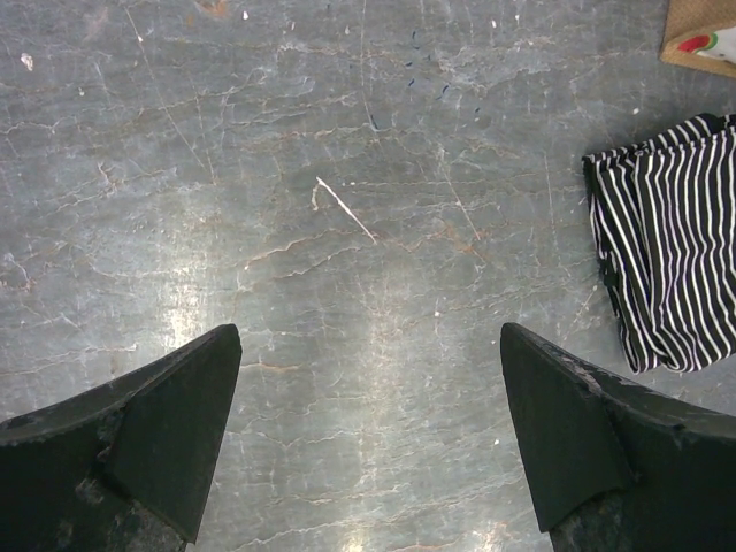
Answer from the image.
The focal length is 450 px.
<question>Guess how far the striped cloth at (673, 254) is from the lens. Measure in inches. Spell it out.</question>
<answer>Fifteen inches</answer>
<question>How far back from the lens is the spot at (194, 235) (inches)? Spell it out.</question>
<answer>Thirteen inches</answer>
<question>The spot at (482, 123): less than 7 inches from camera?</question>
<answer>No</answer>
<question>How much further from the camera does the spot at (227, 231) appear to be than the spot at (619, 389) (inches)? Spell it out.</question>
<answer>Ten inches</answer>
